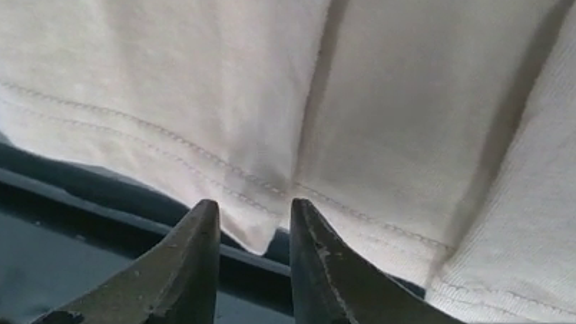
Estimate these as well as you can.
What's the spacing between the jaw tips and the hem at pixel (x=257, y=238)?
2.0 cm in a straight line.
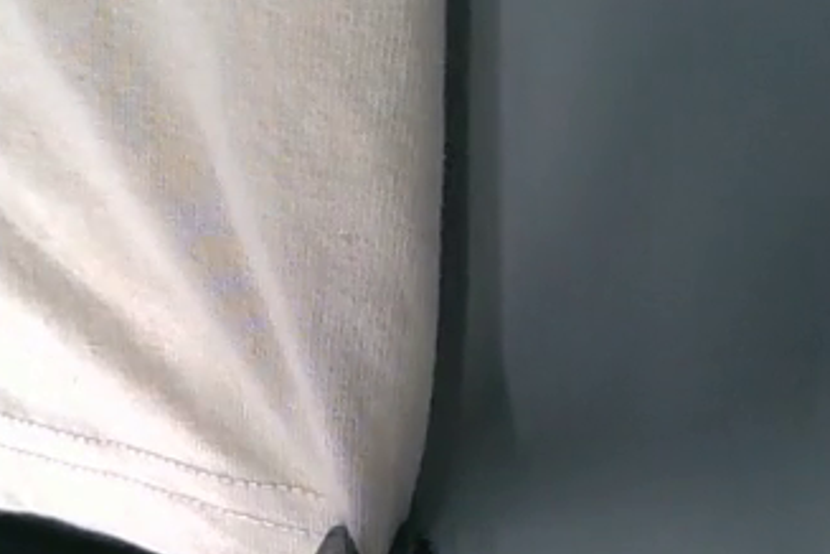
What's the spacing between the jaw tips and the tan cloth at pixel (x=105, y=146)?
6.8 cm in a straight line.
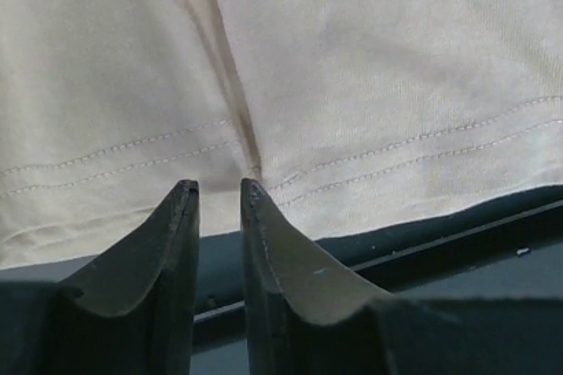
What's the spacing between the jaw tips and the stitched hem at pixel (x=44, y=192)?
5.3 cm in a straight line.
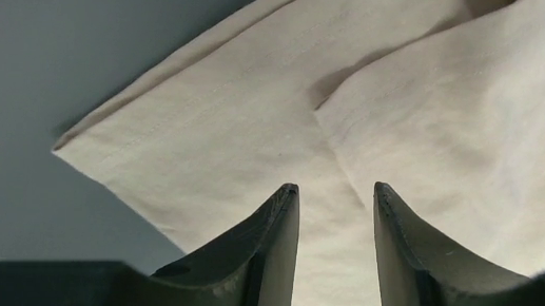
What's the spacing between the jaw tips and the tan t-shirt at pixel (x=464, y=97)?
8.6 cm in a straight line.
